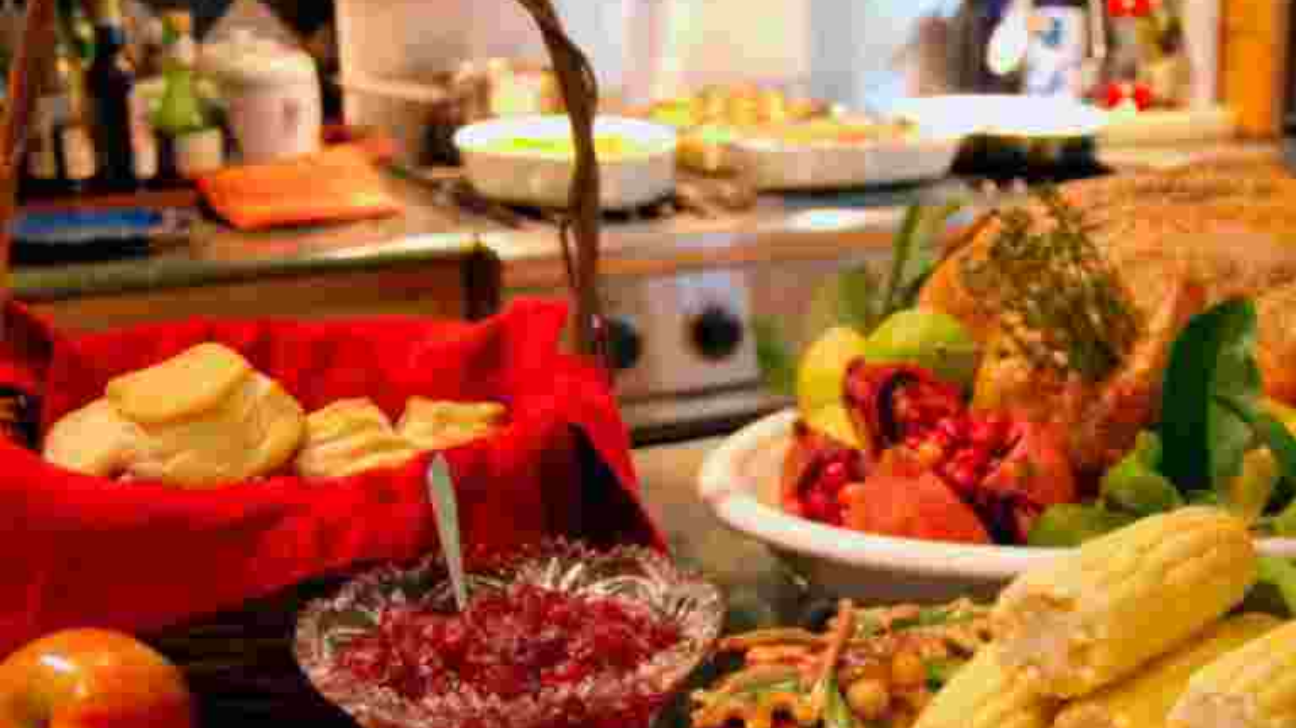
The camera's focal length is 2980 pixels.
Q: More than 0.73 metres between the camera and the roasted turkey at (x=1215, y=266)?
A: Yes.
Q: More than 0.76 metres between the camera and the white ceramic dish at (x=940, y=561)?
A: Yes.
Q: More than 0.71 metres between the camera and the corn on the cob at (x=1124, y=600)?
A: Yes.
Q: More than 0.8 metres between the camera and the spot at (x=1176, y=348)?
A: Yes.
Q: More than 2.2 metres between the camera and the bread roll at (x=183, y=423)?
A: No.
Q: More than 2.6 metres between the camera and the spot at (x=850, y=551)?
A: No.
